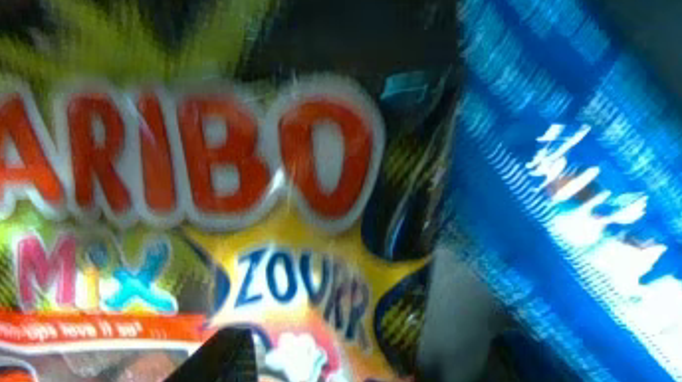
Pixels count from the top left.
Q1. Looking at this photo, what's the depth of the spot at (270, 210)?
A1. 108 millimeters.

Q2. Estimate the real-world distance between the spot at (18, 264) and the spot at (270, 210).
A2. 51 millimeters.

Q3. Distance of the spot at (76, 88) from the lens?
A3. 108 millimeters.

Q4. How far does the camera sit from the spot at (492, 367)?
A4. 89 millimeters.

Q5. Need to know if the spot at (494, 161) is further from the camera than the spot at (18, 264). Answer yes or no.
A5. No.

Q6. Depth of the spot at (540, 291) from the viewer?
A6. 114 millimeters.

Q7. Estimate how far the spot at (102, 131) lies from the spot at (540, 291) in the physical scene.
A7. 81 millimeters.

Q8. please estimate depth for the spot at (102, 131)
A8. 110 millimeters.

